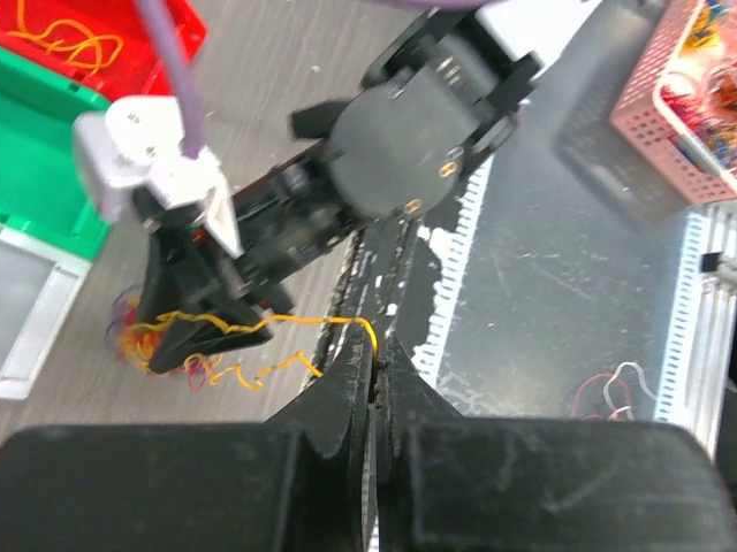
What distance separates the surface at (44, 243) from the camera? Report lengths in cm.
Approximately 38.1 centimetres.
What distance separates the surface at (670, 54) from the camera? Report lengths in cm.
Approximately 61.5 centimetres.
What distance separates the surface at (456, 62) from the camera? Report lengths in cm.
Approximately 26.7 centimetres.
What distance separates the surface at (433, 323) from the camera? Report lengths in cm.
Approximately 56.0 centimetres.
